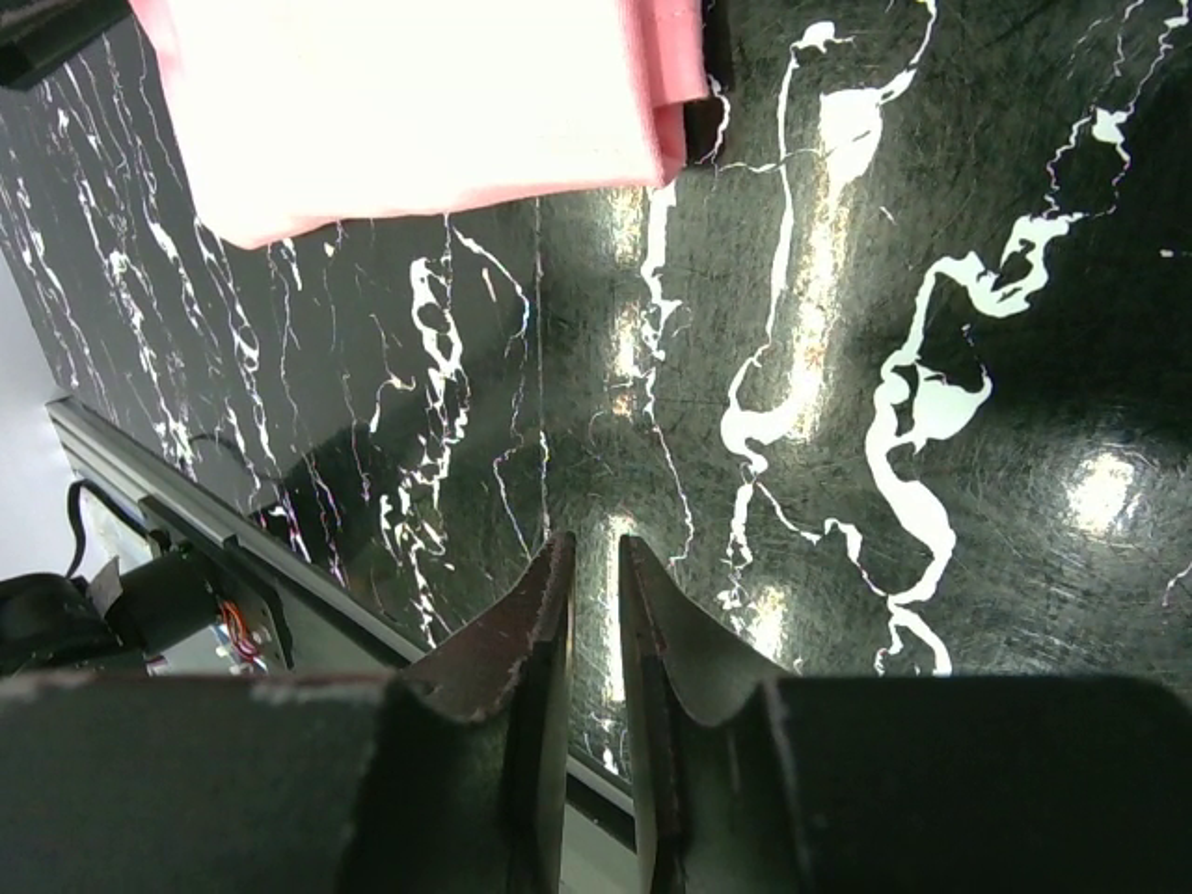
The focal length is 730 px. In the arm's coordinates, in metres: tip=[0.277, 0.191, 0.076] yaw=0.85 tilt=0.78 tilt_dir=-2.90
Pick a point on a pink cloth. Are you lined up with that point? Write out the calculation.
Pink cloth: at (321, 112)
Spot straight below the gripper: (754, 440)
Gap right in the picture ≈ -0.132 m
Gap up in the picture ≈ 0.080 m
Picture right, in the arm's axes = (cos(yaw), sin(yaw)) = (cos(0.85), sin(0.85)) = (0.660, 0.751)
Picture up, in the arm's axes = (-sin(yaw), cos(yaw)) = (-0.751, 0.660)
Move = gap right × picture right + gap up × picture up = -0.132 × (0.660, 0.751) + 0.080 × (-0.751, 0.660) = (-0.147, -0.046) m
Target = tip + move = (0.277, 0.191) + (-0.147, -0.046) = (0.130, 0.145) m
Length of the move = √((-0.147)² + (-0.046)²) = 0.154 m
Lined up (within 0.02 m)? 0.154 ≥ 0.02, so no
